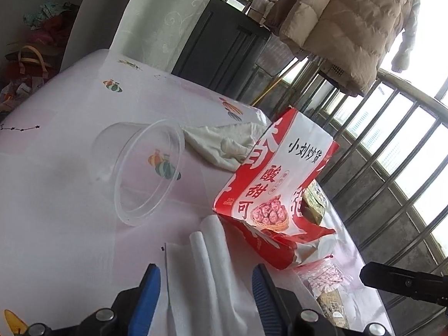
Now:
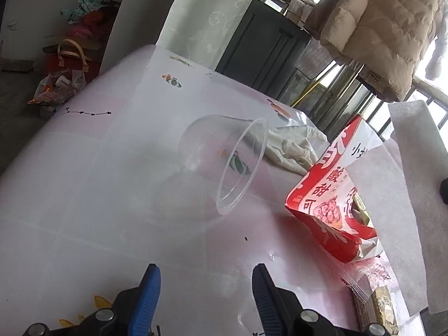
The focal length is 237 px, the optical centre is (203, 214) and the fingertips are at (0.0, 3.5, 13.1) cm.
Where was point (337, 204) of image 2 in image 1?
[282, 203]
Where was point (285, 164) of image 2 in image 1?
[222, 165]
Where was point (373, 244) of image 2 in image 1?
[313, 248]
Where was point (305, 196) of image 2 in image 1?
[237, 198]
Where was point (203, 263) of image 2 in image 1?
[108, 277]
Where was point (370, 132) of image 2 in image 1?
[311, 126]
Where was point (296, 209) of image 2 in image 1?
[226, 213]
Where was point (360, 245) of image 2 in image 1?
[295, 250]
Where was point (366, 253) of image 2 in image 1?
[306, 258]
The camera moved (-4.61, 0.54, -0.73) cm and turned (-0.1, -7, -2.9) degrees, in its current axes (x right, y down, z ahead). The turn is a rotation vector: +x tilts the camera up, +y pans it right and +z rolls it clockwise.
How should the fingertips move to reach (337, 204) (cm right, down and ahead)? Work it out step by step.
Match in image 1: (282, 203)
Lens distortion: too large to triangulate
Estimated depth ≈ 28.4 cm
Right of the camera ≈ 18.2 cm
Down from the camera ≈ -1.3 cm
From the fingertips = (right, down, depth) − fingertips = (18.2, -1.3, 28.4) − (0.0, 3.5, 13.1) = (18.2, -4.8, 15.3) cm
If I closed now, would that point be between the fingertips? no
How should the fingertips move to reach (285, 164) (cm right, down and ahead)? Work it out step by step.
Match in image 1: (222, 165)
Lens distortion: too large to triangulate
Estimated depth ≈ 30.8 cm
Right of the camera ≈ 11.2 cm
Down from the camera ≈ -6.9 cm
From the fingertips = (right, down, depth) − fingertips = (11.2, -6.9, 30.8) − (0.0, 3.5, 13.1) = (11.2, -10.4, 17.7) cm
If I closed now, would that point be between the fingertips? no
